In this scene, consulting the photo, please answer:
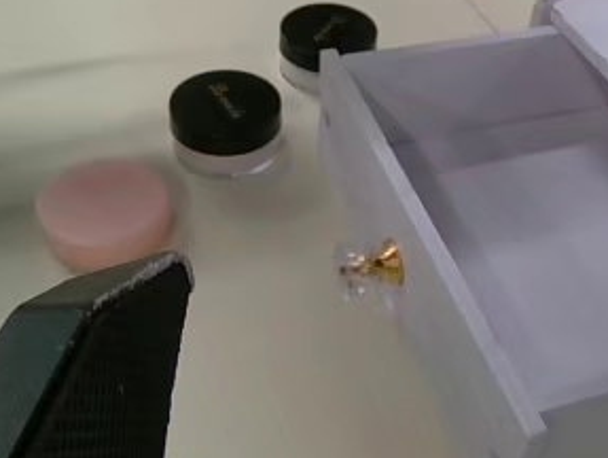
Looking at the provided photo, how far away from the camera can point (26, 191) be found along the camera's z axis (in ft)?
1.310

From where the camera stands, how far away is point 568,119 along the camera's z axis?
0.308 m

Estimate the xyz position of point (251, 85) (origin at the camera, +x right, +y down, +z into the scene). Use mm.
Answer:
(-26, -72, 420)

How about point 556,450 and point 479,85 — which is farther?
point 479,85

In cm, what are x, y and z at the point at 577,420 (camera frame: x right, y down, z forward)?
(6.0, 4.2, 17.9)

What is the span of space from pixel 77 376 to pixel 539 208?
23.1 cm

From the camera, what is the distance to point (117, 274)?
0.091 metres

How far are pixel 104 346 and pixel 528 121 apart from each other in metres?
0.258

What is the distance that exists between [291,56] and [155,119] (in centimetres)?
8.0

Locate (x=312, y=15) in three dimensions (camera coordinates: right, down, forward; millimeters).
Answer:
(5, -121, 468)

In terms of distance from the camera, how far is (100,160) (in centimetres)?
41.5

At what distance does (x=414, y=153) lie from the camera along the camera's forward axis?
0.295 meters

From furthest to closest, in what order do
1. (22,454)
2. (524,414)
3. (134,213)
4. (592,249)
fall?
(134,213), (592,249), (524,414), (22,454)

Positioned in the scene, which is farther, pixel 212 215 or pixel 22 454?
pixel 212 215

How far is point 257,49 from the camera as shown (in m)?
0.482

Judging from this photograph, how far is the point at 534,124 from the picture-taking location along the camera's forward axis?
308 millimetres

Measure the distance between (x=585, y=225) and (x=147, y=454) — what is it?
219mm

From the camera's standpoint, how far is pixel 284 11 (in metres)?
0.514

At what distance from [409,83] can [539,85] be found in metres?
0.052

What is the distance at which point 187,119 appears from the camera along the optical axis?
1.319 ft

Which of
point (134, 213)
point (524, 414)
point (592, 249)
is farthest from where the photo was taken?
point (134, 213)

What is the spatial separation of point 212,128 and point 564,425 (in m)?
0.257

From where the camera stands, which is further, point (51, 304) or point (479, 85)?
point (479, 85)
